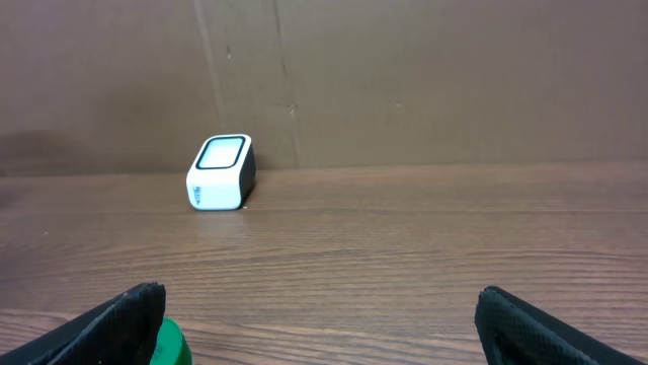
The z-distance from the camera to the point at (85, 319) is 69 mm.
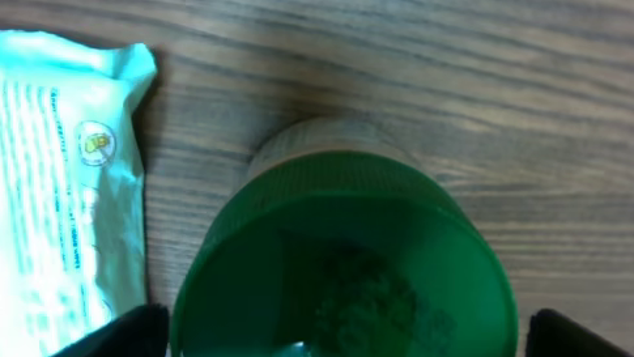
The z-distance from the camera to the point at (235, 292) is 77 mm.
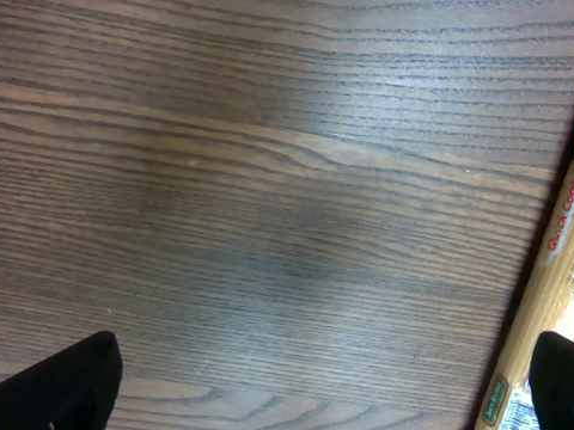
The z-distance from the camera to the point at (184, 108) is 202 mm.
